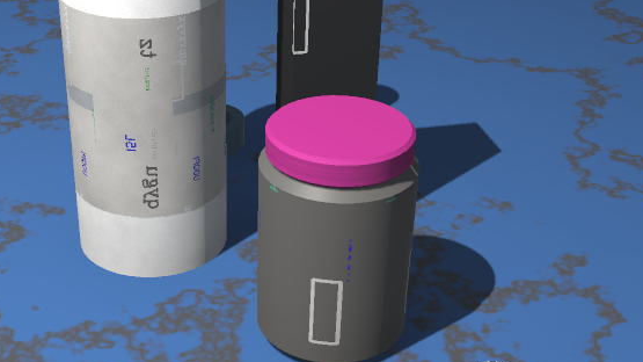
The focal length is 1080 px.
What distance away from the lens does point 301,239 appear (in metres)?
0.507

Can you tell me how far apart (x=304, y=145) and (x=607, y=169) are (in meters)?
0.315

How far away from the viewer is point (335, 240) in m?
0.502

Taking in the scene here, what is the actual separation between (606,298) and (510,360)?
0.085 metres

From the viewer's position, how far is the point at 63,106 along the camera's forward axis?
2.610ft

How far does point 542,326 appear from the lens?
1.911 feet

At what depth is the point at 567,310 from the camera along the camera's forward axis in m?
0.596

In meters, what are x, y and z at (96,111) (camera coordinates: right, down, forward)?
(-0.118, -0.036, 0.562)

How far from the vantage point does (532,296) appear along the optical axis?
607 mm

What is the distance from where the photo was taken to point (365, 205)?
1.625 ft

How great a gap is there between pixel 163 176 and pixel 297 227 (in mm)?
106

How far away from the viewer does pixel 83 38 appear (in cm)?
54.4

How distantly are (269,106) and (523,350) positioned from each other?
31.8 cm

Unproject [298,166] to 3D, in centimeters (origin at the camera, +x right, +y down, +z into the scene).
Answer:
(-1.1, -0.7, 49.3)

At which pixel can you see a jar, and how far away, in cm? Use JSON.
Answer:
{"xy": [335, 227], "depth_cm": 49.9}
